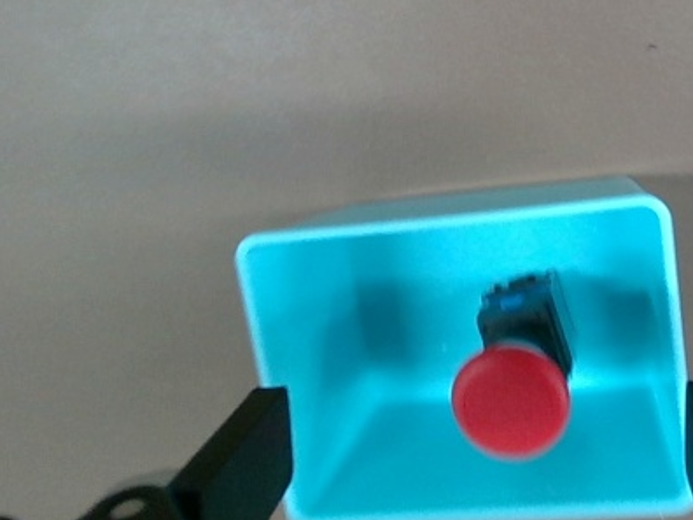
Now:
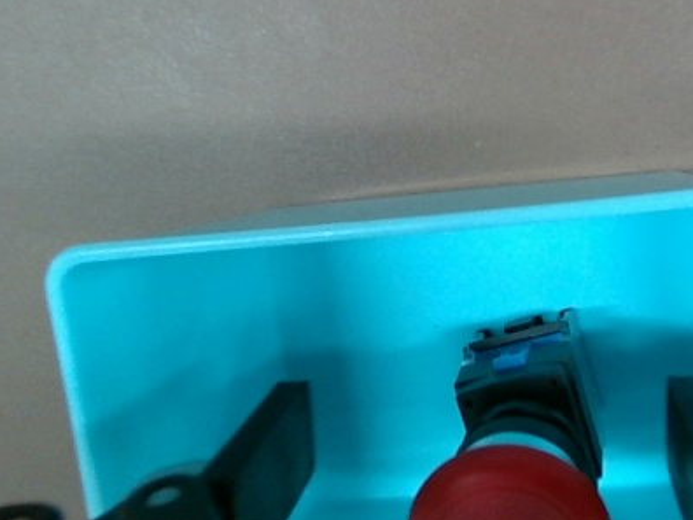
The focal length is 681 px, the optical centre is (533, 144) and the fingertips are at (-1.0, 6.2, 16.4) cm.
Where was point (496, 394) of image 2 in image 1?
[503, 324]
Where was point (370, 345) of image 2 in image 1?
[419, 296]
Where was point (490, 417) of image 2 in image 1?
[499, 337]
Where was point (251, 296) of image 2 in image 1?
[344, 263]
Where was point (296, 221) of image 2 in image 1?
[382, 217]
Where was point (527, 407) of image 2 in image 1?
[522, 332]
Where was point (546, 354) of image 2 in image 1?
[535, 300]
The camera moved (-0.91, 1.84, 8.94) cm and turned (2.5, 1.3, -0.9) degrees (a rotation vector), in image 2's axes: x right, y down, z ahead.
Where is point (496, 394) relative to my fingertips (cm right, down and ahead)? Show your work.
Match in image 1: (503, 324)
Lens distortion: small
Corrected for the turn = (503, 324) rotated by (-2.5, -1.3, 0.9) degrees = (484, 356)
Disparity in y = 356 - 394 = -38 px
Pixels from centre = 356 - 144 = 212 px
Depth = (focal length * move down - pixels from centre * move ahead) / disparity = (681 * 1.84 - 212 * 8.94) / (-38) = (1253.04 - 1895.28) / (-38) = -642.24 / (-38) = 16.9 cm
Right of the camera = (x - centre x) * depth / focal length = (496 - 533) * 16.9 / 681 = -0.9 cm
Down from the camera = (y - centre y) * depth / focal length = (394 - 144) * 16.9 / 681 = 6.2 cm
Offset = (right, down, depth) - fingertips = (-0.9, 6.2, 16.9) - (-1.0, 6.2, 16.4) = (0.1, 0.0, 0.5) cm
Between the fingers? maybe
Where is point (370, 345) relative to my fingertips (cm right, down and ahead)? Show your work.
Match in image 1: (419, 296)
Lens distortion: small
Corrected for the turn = (419, 296) rotated by (-2.5, -1.3, 0.9) degrees = (399, 326)
Disparity in x = 399 - 370 = 29 px
Pixels from centre = 399 - 533 = -134 px
Depth = (focal length * move right - pixels from centre * move ahead) / disparity = (681 * (-0.91) - (-134) * 8.94) / 29 = (-619.71 - (-1197.96)) / 29 = 578.25 / 29 = 19.9 cm
Right of the camera = (x - centre x) * depth / focal length = (370 - 533) * 19.9 / 681 = -4.8 cm
Down from the camera = (y - centre y) * depth / focal length = (345 - 144) * 19.9 / 681 = 5.9 cm
Offset = (right, down, depth) - fingertips = (-4.8, 5.9, 19.9) - (-1.0, 6.2, 16.4) = (-3.8, -0.3, 3.5) cm
Between the fingers? no
